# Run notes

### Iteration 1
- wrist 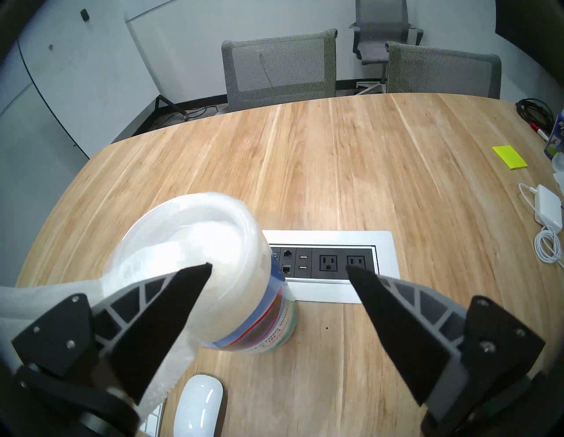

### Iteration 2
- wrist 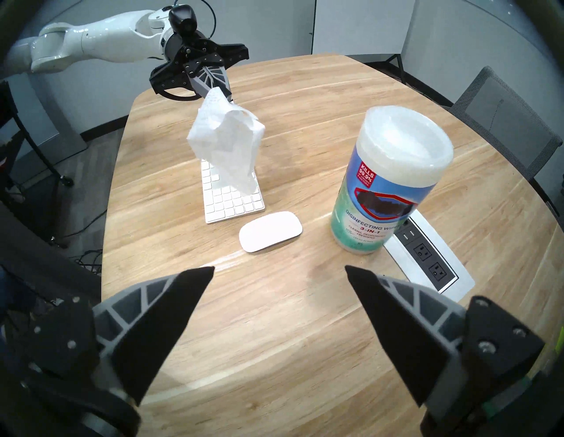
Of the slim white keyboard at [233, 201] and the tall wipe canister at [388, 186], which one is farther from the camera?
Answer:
slim white keyboard
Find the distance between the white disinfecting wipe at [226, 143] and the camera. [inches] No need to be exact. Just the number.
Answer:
11
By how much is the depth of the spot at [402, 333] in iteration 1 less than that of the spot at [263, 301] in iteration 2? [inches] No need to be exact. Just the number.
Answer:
10
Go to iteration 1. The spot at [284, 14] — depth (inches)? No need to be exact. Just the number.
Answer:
65
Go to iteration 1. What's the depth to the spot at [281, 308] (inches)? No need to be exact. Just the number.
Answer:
7
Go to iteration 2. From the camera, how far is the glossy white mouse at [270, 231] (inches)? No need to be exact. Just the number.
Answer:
15
